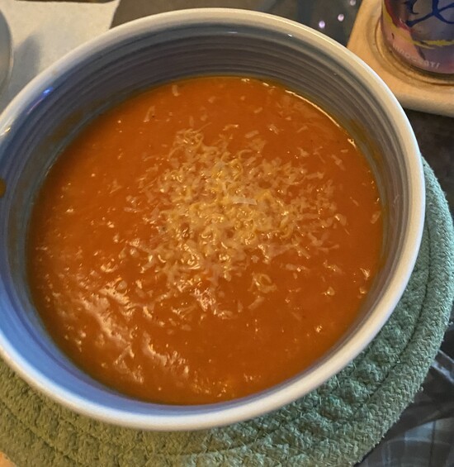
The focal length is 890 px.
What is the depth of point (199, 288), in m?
0.340
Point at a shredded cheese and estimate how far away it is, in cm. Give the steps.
Pixel: (231, 216)
Edge pixels: (124, 249), (333, 202)
Apparent size = √((333 - 124)² + (249 - 202)²) = 214 px
True size ≈ 8.5 cm
Depth = focal length · true size / apparent size = 890 · 8.5 / 214 = 35.4 cm
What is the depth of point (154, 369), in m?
0.332
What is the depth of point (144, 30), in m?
0.355
